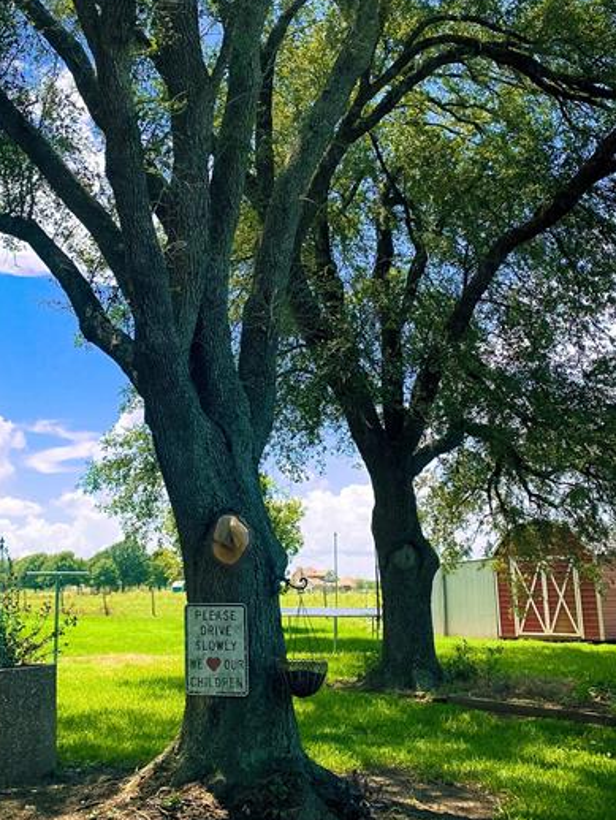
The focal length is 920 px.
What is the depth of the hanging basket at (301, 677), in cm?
641.4
